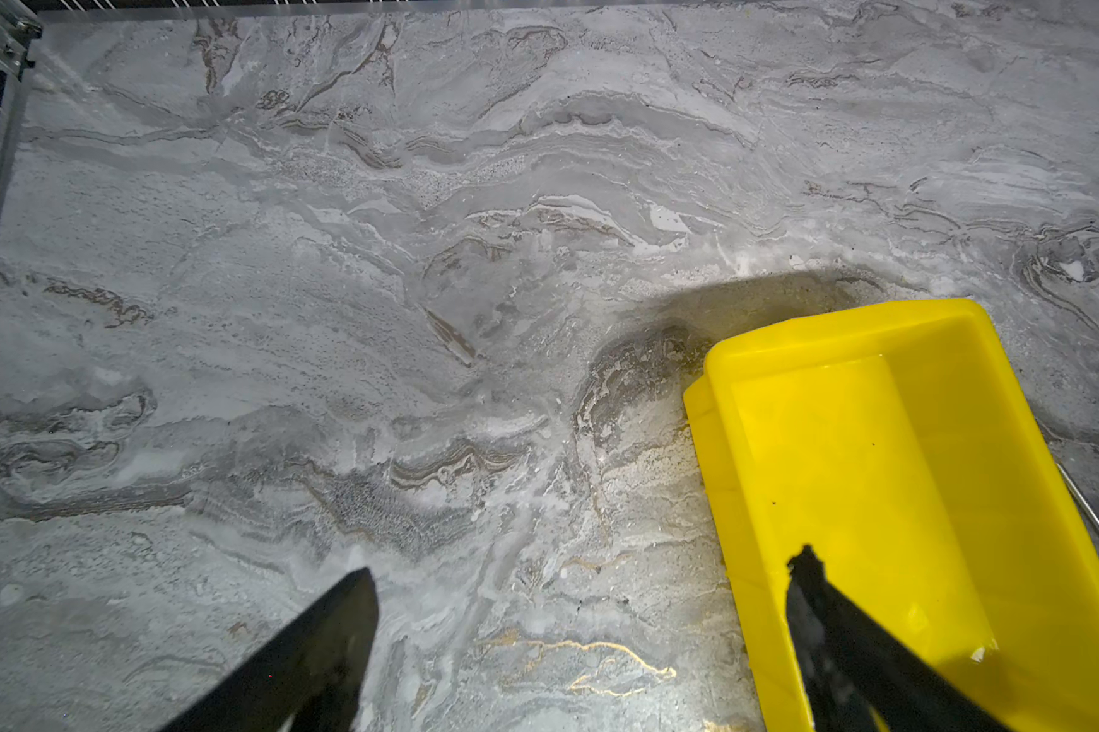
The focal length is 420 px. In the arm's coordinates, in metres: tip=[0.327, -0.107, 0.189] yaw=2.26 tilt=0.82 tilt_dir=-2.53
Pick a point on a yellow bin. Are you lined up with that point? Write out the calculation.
Yellow bin: pixel (870, 445)
Spot straight below the gripper: (562, 553)
Offset right in the image: about 0.215 m
Offset up in the image: about 0.065 m
Image right, in the arm's axes = (cos(yaw), sin(yaw)) = (cos(2.26), sin(2.26)) = (-0.636, 0.772)
Image up, in the arm's axes = (-sin(yaw), cos(yaw)) = (-0.772, -0.636)
Move = offset right * image right + offset up * image up = 0.215 * (-0.636, 0.772) + 0.065 * (-0.772, -0.636) = (-0.187, 0.125) m
New position = tip + move = (0.327, -0.107) + (-0.187, 0.125) = (0.140, 0.018) m
Length of the move = sqrt((-0.187)^2 + 0.125^2) = 0.225 m
Lined up (within 0.02 m)? 0.225 >= 0.02, so no
